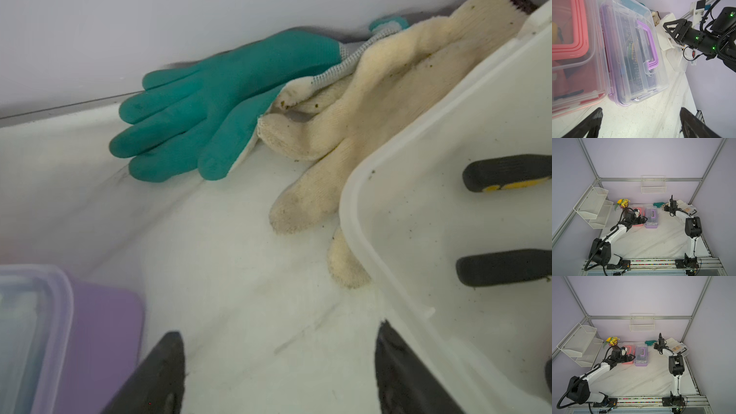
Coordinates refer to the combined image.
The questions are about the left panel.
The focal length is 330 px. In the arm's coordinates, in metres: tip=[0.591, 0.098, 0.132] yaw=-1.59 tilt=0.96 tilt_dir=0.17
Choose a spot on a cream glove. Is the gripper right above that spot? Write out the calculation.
Cream glove: pixel (361, 117)
Going straight down, the gripper lands at: (327, 345)
Offset right in the picture ≈ 0.034 m
Offset up in the picture ≈ 0.127 m
Picture right, in the arm's axes = (cos(yaw), sin(yaw)) = (cos(-1.59), sin(-1.59)) = (-0.019, -1.000)
Picture up, in the arm's axes = (-sin(yaw), cos(yaw)) = (1.000, -0.019)
Move = offset right × picture right + offset up × picture up = 0.034 × (-0.019, -1.000) + 0.127 × (1.000, -0.019) = (0.126, -0.036) m
Target = tip + move = (0.591, 0.098) + (0.126, -0.036) = (0.717, 0.062) m
Distance to move = √(0.126² + (-0.036)²) = 0.131 m
Lined up (within 0.02 m)? 0.131 ≥ 0.02, so no
